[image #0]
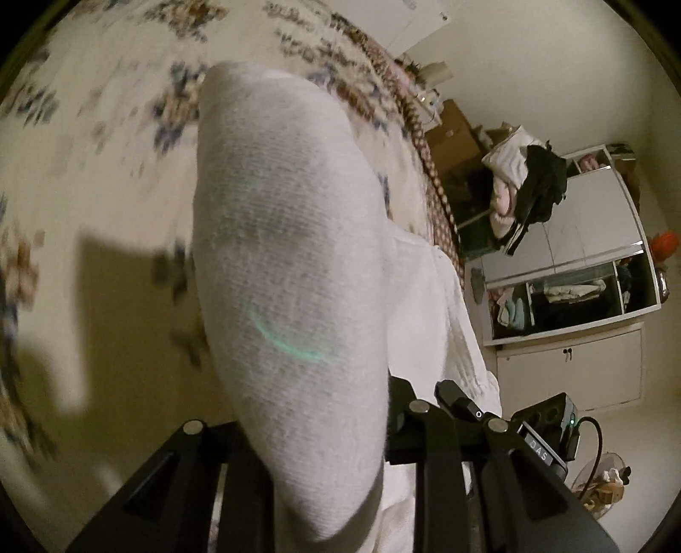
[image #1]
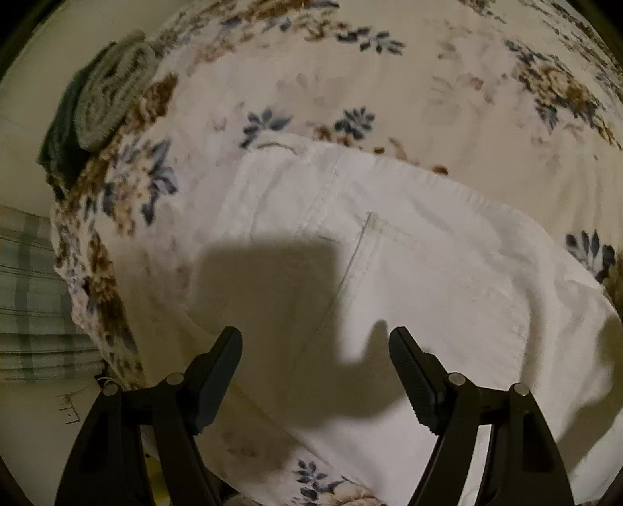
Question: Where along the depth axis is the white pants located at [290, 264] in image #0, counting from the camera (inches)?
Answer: 2.1 inches

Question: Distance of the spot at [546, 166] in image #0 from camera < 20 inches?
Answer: No

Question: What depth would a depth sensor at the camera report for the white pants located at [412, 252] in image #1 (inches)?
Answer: 5.8 inches

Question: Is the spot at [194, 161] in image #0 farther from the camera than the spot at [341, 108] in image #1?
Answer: Yes

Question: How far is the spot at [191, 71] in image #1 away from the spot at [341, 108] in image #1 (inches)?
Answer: 10.6 inches

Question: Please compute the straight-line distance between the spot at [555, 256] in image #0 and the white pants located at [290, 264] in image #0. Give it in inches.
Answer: 106.2 inches

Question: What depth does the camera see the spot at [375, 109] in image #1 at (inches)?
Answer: 7.1 inches

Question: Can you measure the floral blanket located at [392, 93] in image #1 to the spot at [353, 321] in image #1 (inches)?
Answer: 7.8 inches

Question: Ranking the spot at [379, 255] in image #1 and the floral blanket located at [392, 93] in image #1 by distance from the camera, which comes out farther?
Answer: The floral blanket located at [392, 93] in image #1

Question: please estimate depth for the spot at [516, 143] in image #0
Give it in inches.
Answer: 49.3 inches

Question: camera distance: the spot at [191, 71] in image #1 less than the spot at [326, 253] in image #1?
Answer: No

